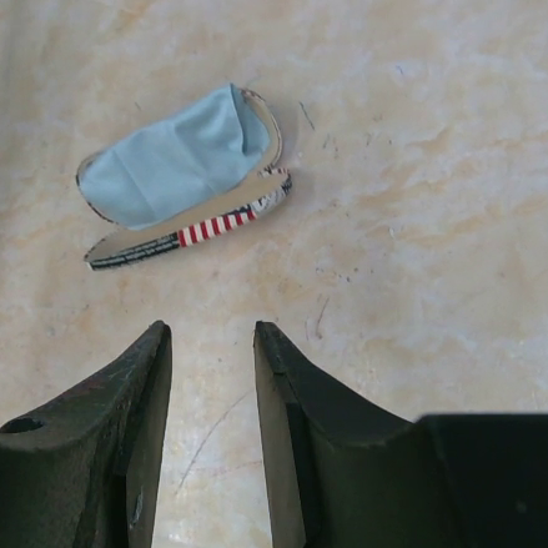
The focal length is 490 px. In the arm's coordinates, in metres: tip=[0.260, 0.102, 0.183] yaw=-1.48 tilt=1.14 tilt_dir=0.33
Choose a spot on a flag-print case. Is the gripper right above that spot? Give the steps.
Flag-print case: pixel (191, 230)
Where the gripper would land: (346, 351)
Gap right in the picture ≈ -0.082 m
Gap up in the picture ≈ 0.073 m
Picture right, in the arm's axes = (cos(yaw), sin(yaw)) = (cos(-1.48), sin(-1.48)) = (0.091, -0.996)
Picture up, in the arm's axes = (-sin(yaw), cos(yaw)) = (0.996, 0.091)
Move = gap right × picture right + gap up × picture up = -0.082 × (0.091, -0.996) + 0.073 × (0.996, 0.091) = (0.065, 0.088) m
New position = tip + move = (0.260, 0.102) + (0.065, 0.088) = (0.325, 0.190) m
Length of the move = √(0.065² + 0.088²) = 0.109 m
Lined up (within 0.02 m)? 0.109 ≥ 0.02, so no
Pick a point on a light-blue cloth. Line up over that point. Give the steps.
Light-blue cloth: pixel (172, 160)
Where the gripper would land: (346, 351)
Gap right in the picture ≈ -0.105 m
Gap up in the picture ≈ 0.129 m
Picture right, in the arm's axes = (cos(yaw), sin(yaw)) = (cos(-1.48), sin(-1.48)) = (0.091, -0.996)
Picture up, in the arm's axes = (-sin(yaw), cos(yaw)) = (0.996, 0.091)
Move = gap right × picture right + gap up × picture up = -0.105 × (0.091, -0.996) + 0.129 × (0.996, 0.091) = (0.119, 0.116) m
New position = tip + move = (0.260, 0.102) + (0.119, 0.116) = (0.379, 0.218) m
Length of the move = √(0.119² + 0.116²) = 0.166 m
Lined up before the move (within 0.02 m)? 0.166 ≥ 0.02, so no
